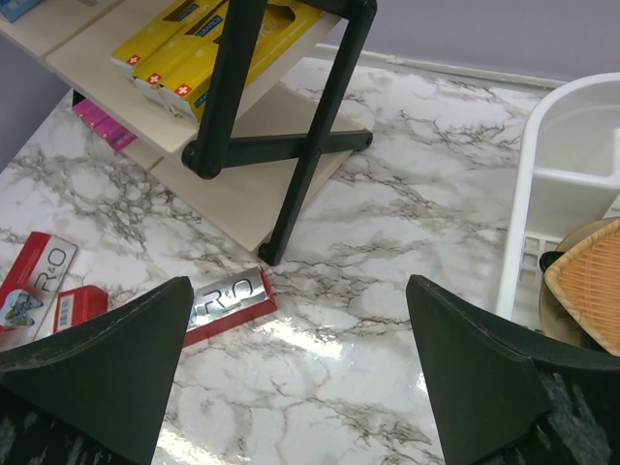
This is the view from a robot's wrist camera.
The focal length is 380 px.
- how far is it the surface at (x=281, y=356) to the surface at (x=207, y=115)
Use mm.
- 292 mm.
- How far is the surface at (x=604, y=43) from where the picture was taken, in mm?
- 499 mm.
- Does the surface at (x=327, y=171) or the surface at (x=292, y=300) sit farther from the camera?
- The surface at (x=327, y=171).
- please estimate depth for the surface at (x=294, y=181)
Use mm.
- 442 mm.
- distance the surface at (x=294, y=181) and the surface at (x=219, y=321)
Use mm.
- 186 mm.
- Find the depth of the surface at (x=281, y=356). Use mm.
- 453 mm.
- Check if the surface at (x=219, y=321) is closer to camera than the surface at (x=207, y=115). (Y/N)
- N.
